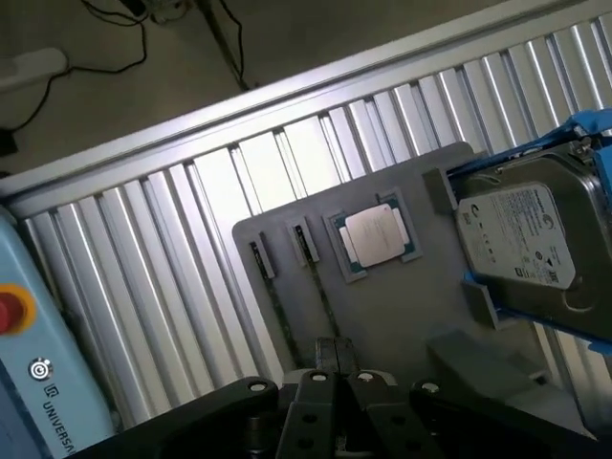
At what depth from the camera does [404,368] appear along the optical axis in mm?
306

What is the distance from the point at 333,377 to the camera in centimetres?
11.1

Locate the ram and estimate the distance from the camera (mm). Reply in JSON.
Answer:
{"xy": [316, 288], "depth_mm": 305}

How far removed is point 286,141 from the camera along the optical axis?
1.033 feet

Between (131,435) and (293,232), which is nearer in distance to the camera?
(131,435)

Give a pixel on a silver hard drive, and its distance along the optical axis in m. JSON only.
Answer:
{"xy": [526, 240], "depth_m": 0.215}

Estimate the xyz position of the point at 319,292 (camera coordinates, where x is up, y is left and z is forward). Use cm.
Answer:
(-4.7, -1.2, 30.5)

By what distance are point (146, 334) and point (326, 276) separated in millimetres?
159

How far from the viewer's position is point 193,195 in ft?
1.027

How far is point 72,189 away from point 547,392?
1.166 ft

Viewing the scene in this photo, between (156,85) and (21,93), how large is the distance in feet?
1.387

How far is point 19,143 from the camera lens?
1.151 m

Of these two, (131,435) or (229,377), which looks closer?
(131,435)

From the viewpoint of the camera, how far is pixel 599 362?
12.39 inches

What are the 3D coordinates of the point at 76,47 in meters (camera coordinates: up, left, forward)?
(0.581, 0.713, 1.157)

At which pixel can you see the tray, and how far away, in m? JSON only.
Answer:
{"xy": [402, 316], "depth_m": 0.306}

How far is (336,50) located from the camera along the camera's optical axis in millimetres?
1115

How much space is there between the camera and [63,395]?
10.82 inches

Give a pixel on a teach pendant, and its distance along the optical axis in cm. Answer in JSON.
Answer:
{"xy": [29, 383], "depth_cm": 27.4}

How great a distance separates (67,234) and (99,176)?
0.056 m

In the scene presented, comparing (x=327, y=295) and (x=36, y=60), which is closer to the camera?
(x=327, y=295)

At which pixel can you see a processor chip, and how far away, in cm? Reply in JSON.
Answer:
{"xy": [375, 236], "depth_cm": 29.2}
